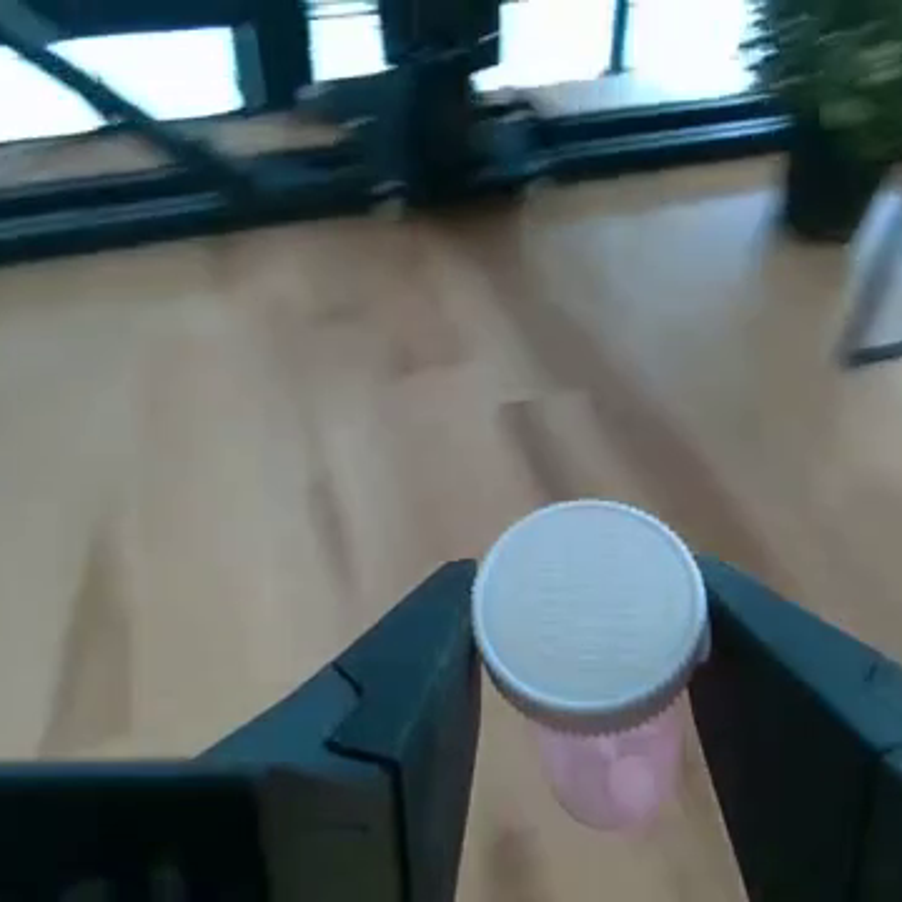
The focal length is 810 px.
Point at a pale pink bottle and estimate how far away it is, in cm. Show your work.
Location: (590, 625)
Endpoints: (487, 666), (692, 666)
Size in pixels = 692 - 487 = 205 px
Actual size ≈ 2.2 cm
Depth = focal length * actual size / size in pixels = 810 * 2.2 / 205 = 8.7 cm
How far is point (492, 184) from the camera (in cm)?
57.4
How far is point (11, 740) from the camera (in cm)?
29.6
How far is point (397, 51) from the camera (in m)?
0.515
